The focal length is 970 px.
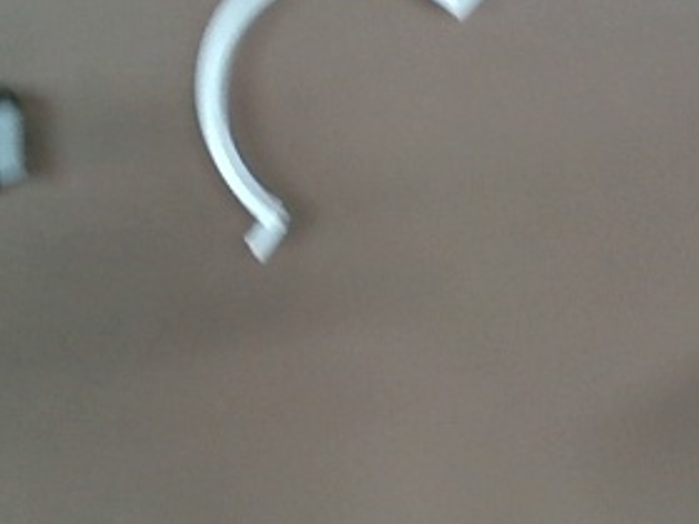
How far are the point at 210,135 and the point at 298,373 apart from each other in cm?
15.5

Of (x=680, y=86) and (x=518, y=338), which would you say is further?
(x=518, y=338)

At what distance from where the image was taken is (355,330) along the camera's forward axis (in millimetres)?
576

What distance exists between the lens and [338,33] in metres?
0.513

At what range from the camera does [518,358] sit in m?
0.576

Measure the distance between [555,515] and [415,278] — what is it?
7.33 inches

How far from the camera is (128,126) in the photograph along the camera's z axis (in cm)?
53.9

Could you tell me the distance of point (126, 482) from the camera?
62.2cm

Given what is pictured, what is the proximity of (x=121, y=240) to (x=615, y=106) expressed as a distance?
0.287 metres

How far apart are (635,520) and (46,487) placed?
372 mm

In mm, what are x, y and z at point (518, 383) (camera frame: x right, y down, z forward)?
(103, 73, 582)

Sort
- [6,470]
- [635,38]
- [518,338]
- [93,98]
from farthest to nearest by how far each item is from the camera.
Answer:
[6,470], [518,338], [93,98], [635,38]

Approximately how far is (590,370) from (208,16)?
0.983ft

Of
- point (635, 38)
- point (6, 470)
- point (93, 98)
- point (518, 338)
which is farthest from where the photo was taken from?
point (6, 470)

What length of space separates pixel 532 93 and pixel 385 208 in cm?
10.4

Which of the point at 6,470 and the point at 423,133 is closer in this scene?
the point at 423,133

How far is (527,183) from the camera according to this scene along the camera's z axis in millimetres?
536

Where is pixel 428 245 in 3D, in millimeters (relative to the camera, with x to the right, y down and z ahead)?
(46, -10, 553)

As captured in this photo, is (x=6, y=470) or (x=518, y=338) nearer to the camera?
(x=518, y=338)

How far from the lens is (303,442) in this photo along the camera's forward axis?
0.605 meters

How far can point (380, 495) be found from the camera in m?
0.616

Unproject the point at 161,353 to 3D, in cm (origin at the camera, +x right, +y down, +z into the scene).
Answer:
(-11.0, 5.3, 58.8)

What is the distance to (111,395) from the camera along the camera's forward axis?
0.601 m
